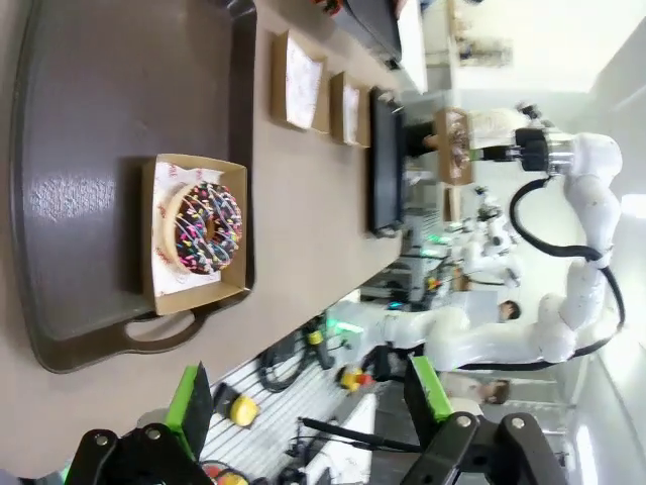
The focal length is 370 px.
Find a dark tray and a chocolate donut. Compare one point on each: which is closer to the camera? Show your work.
Dark tray: pixel (126, 81), depth: about 28.9 cm
Chocolate donut: pixel (203, 232), depth: about 34.9 cm
Comparison: 28.9 < 34.9
Closer to the camera: dark tray
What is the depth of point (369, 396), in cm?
134.0
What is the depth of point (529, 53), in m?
3.48
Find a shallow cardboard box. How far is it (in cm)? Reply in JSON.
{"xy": [341, 80], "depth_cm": 65.8}
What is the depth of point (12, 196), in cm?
18.8
